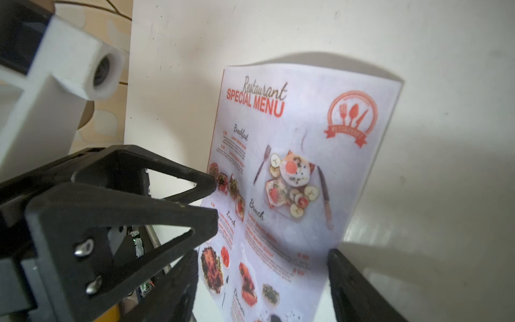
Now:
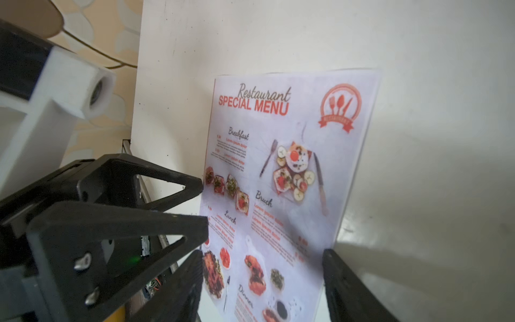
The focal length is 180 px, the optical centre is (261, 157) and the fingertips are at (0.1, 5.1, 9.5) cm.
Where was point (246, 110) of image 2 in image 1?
[247, 107]
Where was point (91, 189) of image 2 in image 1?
[92, 181]
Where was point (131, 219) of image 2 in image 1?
[136, 206]
